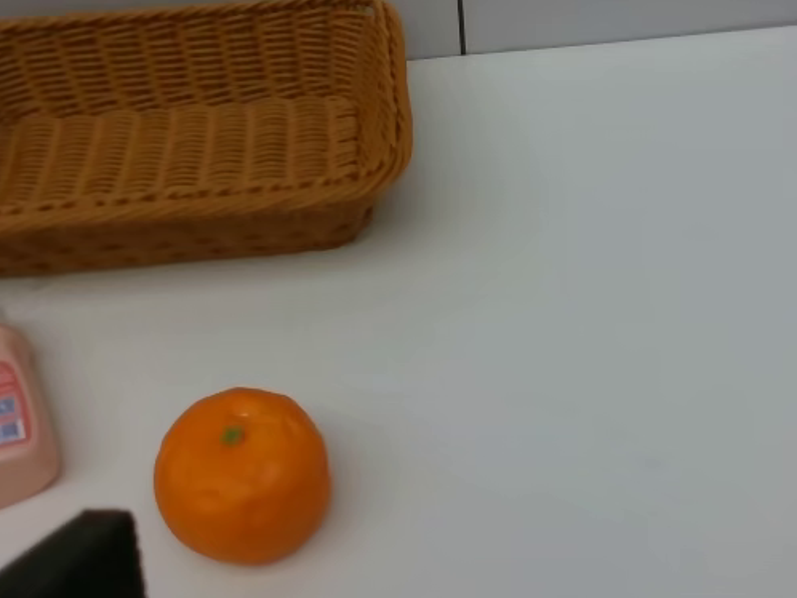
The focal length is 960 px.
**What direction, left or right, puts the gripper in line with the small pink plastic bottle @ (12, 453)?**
left

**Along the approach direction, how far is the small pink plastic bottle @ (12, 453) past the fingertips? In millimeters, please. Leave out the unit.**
268

